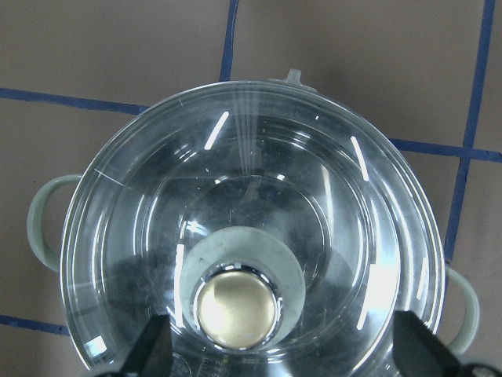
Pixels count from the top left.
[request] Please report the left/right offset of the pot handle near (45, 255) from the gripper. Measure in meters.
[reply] I'd say 0.157 meters left.
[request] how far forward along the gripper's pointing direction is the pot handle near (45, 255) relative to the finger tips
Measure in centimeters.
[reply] About 9.5 centimeters along the axis.
